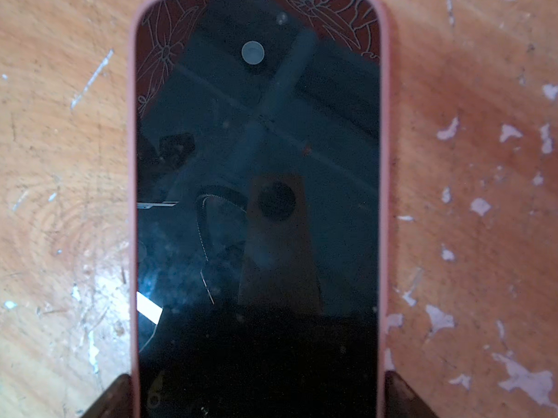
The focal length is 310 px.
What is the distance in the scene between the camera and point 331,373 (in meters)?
0.095

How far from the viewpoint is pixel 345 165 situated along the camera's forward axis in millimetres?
96

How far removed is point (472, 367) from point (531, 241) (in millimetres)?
41

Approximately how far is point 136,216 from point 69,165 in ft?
0.096

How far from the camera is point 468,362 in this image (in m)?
0.100

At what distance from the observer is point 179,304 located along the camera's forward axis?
0.095 metres

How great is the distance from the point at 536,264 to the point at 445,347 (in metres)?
0.036

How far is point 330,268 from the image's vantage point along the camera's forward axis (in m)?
0.095

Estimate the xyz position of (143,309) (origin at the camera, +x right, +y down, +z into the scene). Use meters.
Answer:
(-0.043, 0.030, 0.095)

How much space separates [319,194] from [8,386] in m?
0.120

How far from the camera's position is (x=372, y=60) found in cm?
9.7

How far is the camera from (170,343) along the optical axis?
0.094 metres

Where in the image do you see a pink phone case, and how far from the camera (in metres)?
[132, 179], 0.096 metres

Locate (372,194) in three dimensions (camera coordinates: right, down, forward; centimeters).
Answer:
(2.8, -0.4, 9.6)

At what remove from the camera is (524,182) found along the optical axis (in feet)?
0.331
